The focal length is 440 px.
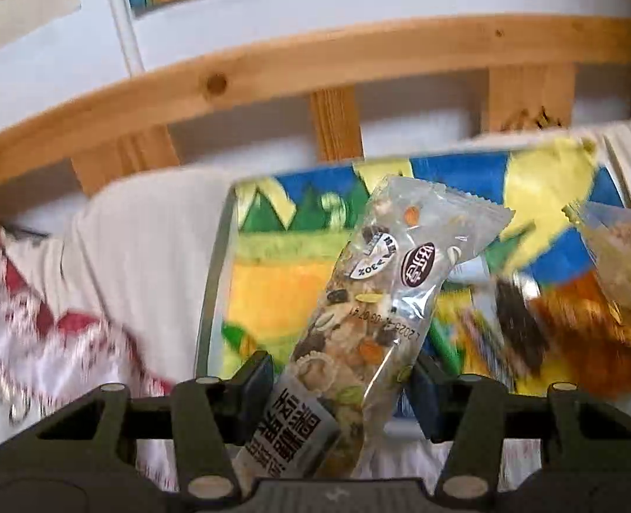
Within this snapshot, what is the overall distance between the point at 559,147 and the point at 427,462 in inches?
11.89

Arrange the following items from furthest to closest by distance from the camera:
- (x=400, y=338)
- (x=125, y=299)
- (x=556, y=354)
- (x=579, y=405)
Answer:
(x=125, y=299), (x=556, y=354), (x=400, y=338), (x=579, y=405)

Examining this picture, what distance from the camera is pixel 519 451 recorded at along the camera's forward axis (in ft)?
0.791

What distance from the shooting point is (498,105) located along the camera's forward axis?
41.7cm

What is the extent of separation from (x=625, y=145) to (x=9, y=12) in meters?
0.681

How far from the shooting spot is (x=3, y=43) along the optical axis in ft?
1.170

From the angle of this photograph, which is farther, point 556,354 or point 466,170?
point 466,170

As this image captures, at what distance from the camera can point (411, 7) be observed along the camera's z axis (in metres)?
0.407

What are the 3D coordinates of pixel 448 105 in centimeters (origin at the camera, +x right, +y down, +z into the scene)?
(14.5, -16.6, 44.2)

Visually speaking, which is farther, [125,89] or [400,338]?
[125,89]

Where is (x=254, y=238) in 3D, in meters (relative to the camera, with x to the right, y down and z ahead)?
(-0.057, -0.017, 0.403)

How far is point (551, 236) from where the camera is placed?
0.339 meters

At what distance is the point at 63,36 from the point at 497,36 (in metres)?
0.459

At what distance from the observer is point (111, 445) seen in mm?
70

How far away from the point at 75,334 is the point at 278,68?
28.8 cm

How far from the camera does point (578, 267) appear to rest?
31.2 cm

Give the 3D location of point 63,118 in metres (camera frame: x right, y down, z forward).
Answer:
(-0.258, -0.138, 0.372)

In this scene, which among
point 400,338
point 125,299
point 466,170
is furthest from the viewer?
point 466,170

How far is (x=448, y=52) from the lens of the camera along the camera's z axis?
376 mm

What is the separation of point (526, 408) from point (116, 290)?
0.339 meters

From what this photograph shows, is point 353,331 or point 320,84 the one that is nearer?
point 353,331

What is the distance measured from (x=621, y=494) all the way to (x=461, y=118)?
46.6 cm

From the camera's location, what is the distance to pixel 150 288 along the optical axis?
349 millimetres
